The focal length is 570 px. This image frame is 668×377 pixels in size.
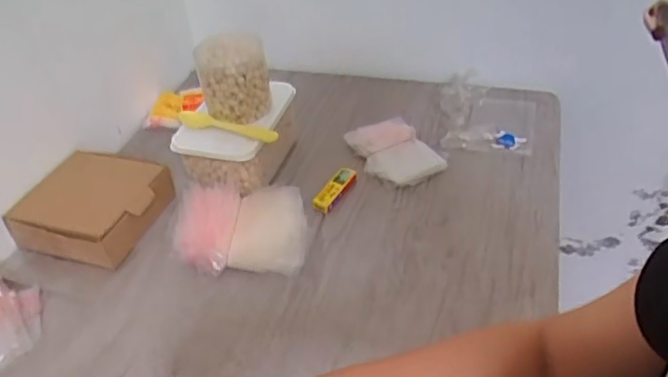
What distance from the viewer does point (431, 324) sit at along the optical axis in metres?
0.699

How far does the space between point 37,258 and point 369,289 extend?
1.490ft

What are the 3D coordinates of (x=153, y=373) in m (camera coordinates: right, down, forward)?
(-0.204, 0.209, 0.648)

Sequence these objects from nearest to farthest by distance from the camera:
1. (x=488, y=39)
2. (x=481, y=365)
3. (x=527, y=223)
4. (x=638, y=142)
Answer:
(x=481, y=365) → (x=527, y=223) → (x=488, y=39) → (x=638, y=142)

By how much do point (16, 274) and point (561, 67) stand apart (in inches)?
37.76

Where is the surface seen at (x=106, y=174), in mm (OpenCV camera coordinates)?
(-318, -19, 801)

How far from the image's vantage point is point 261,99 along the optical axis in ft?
2.798

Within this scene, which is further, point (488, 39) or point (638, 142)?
point (638, 142)

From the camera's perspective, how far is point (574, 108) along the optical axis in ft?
3.707

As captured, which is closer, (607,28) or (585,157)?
(607,28)

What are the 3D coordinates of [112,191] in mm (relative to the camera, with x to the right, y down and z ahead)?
(-298, 5, 771)

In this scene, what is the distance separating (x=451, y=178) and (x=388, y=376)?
0.531 m

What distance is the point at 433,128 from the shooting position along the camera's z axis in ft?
3.380

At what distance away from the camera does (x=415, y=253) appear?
792 mm

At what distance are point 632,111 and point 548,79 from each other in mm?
188

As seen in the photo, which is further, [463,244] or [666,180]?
[666,180]

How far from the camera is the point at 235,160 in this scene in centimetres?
80.4

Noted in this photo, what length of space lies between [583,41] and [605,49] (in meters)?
0.048

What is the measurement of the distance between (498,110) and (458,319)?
0.459m

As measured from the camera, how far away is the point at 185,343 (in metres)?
0.678

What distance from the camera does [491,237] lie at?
2.620 ft

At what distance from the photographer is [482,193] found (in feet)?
2.856

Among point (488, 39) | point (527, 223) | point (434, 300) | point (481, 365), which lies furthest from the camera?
point (488, 39)
